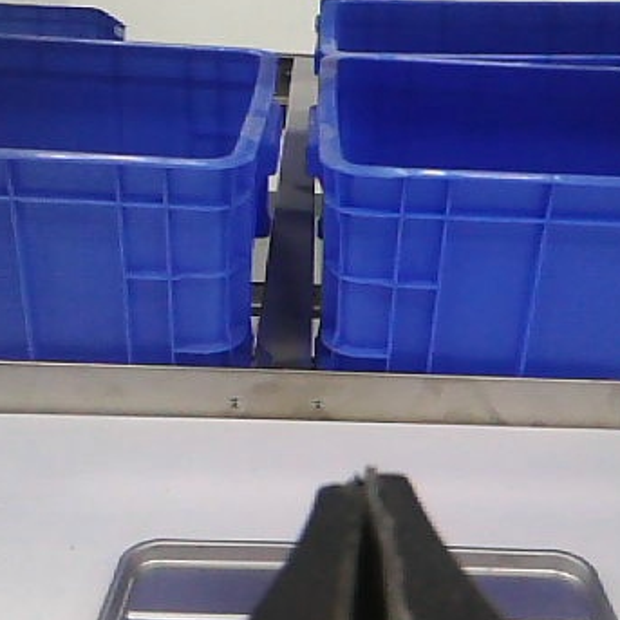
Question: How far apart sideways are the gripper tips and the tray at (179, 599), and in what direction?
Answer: left 8.5 cm

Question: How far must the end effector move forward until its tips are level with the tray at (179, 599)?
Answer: roughly 25.1 cm

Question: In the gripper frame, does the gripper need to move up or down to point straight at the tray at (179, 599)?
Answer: down

